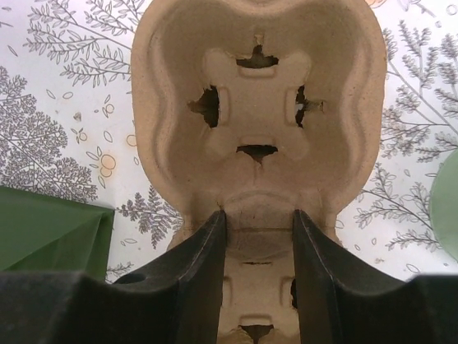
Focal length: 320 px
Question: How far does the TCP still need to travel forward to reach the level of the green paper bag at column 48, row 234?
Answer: 0.5 cm

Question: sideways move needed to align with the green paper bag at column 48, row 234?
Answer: left 11.5 cm

